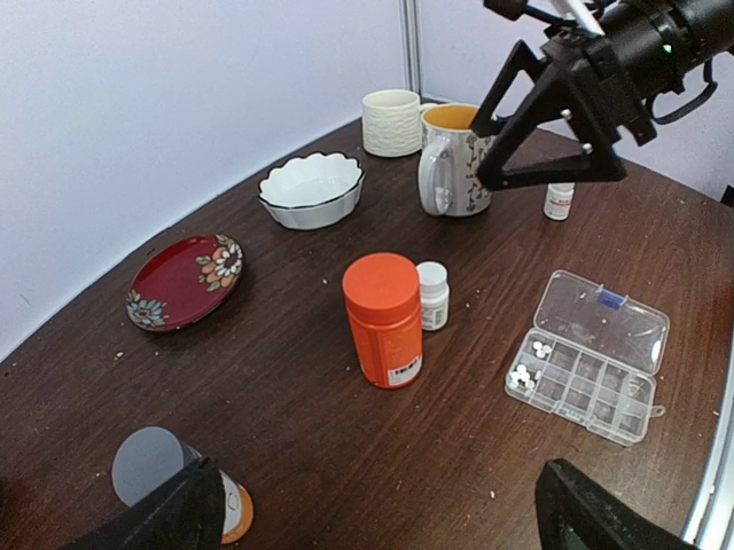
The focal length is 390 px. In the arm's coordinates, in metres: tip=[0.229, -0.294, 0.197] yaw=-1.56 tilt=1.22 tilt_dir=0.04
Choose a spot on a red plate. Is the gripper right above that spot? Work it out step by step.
Red plate: at (185, 283)
Where the gripper would land: below the image
Gap right in the image ≈ -0.249 m
Gap up in the image ≈ 0.274 m
Image right, in the arm's axes = (cos(yaw), sin(yaw)) = (cos(-1.56), sin(-1.56)) = (0.011, -1.000)
Image up, in the arm's axes = (-sin(yaw), cos(yaw)) = (1.000, 0.011)
Move = gap right × image right + gap up × image up = -0.249 × (0.011, -1.000) + 0.274 × (1.000, 0.011) = (0.271, 0.252) m
Goal = tip + move = (0.229, -0.294) + (0.271, 0.252) = (0.500, -0.042) m
Distance to move = √(0.271² + 0.252²) = 0.370 m
Lined up (within 0.02 m)? 0.370 ≥ 0.02, so no
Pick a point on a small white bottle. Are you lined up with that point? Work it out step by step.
Small white bottle: at (431, 274)
Where the gripper would land: below the image
Gap right in the image ≈ 0.032 m
Gap up in the image ≈ 0.207 m
Image right, in the arm's axes = (cos(yaw), sin(yaw)) = (cos(-1.56), sin(-1.56)) = (0.011, -1.000)
Image up, in the arm's axes = (-sin(yaw), cos(yaw)) = (1.000, 0.011)
Move = gap right × image right + gap up × image up = 0.032 × (0.011, -1.000) + 0.207 × (1.000, 0.011) = (0.207, -0.030) m
Goal = tip + move = (0.229, -0.294) + (0.207, -0.030) = (0.436, -0.324) m
Distance to move = √(0.207² + (-0.030)²) = 0.209 m
Lined up (within 0.02 m)? 0.209 ≥ 0.02, so no
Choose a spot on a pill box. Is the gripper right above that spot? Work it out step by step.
Pill box: at (604, 338)
Where the gripper would land: below the image
Gap right in the image ≈ 0.196 m
Gap up in the image ≈ 0.165 m
Image right, in the arm's axes = (cos(yaw), sin(yaw)) = (cos(-1.56), sin(-1.56)) = (0.011, -1.000)
Image up, in the arm's axes = (-sin(yaw), cos(yaw)) = (1.000, 0.011)
Move = gap right × image right + gap up × image up = 0.196 × (0.011, -1.000) + 0.165 × (1.000, 0.011) = (0.167, -0.194) m
Goal = tip + move = (0.229, -0.294) + (0.167, -0.194) = (0.396, -0.488) m
Distance to move = √(0.167² + (-0.194)²) = 0.256 m
Lined up (within 0.02 m)? 0.256 ≥ 0.02, so no
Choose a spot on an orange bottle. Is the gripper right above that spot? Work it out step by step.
Orange bottle: at (381, 285)
Where the gripper would land: below the image
Gap right in the image ≈ -0.006 m
Gap up in the image ≈ 0.150 m
Image right, in the arm's axes = (cos(yaw), sin(yaw)) = (cos(-1.56), sin(-1.56)) = (0.011, -1.000)
Image up, in the arm's axes = (-sin(yaw), cos(yaw)) = (1.000, 0.011)
Move = gap right × image right + gap up × image up = -0.006 × (0.011, -1.000) + 0.150 × (1.000, 0.011) = (0.150, 0.008) m
Goal = tip + move = (0.229, -0.294) + (0.150, 0.008) = (0.379, -0.286) m
Distance to move = √(0.150² + 0.008²) = 0.150 m
Lined up (within 0.02 m)? 0.150 ≥ 0.02, so no
